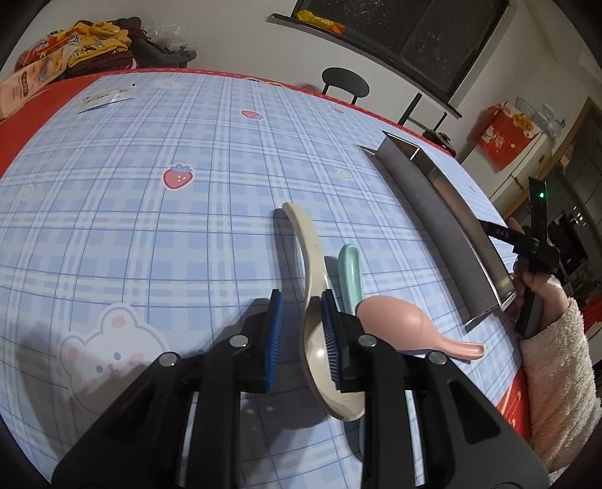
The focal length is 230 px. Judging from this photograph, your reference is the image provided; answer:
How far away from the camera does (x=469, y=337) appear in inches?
6.75

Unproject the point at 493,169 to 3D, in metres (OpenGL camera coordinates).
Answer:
(1.562, 0.586, -1.333)

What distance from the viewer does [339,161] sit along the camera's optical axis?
26.6 cm

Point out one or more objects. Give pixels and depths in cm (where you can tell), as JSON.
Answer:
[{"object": "blue plaid cloth", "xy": [151, 226], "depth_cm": 12.7}, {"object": "pink spoon", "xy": [399, 324], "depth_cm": 13.1}, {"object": "mint spoon", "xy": [350, 278], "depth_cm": 14.8}, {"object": "long steel tray", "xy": [444, 226], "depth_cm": 22.5}, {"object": "cream spoon", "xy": [316, 301]}]

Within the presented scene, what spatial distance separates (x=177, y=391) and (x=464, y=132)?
231.4cm

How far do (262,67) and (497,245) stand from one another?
1.204 m

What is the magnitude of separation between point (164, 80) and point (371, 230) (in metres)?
0.403

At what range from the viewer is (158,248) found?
12.1cm

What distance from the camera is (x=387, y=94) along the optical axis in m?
1.180

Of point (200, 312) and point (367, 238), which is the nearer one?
point (200, 312)

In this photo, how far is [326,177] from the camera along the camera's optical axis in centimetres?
23.2

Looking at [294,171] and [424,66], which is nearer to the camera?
[294,171]

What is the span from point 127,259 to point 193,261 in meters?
0.043

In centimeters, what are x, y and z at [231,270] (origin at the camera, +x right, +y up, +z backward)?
(-4.1, -1.7, -13.3)

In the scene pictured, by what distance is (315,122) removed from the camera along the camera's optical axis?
32.1cm

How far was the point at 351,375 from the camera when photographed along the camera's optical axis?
0.208ft

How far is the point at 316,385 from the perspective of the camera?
0.095 m

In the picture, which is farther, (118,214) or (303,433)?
(118,214)
